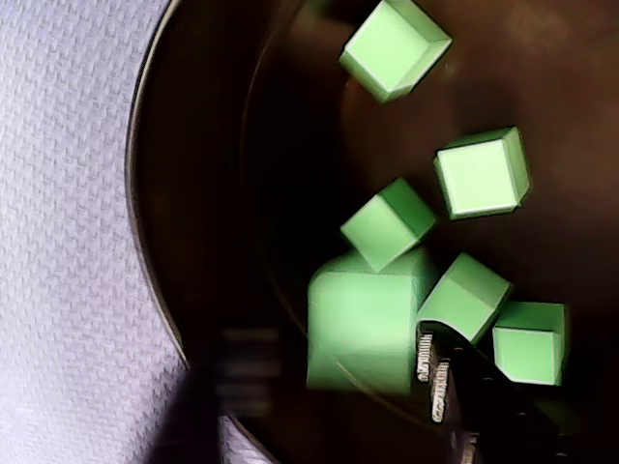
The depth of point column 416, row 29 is 15.5 cm.
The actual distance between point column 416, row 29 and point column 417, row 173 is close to 6.0 cm.
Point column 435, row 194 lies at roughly 19.7 cm from the camera.
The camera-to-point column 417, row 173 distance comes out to 19.8 cm.
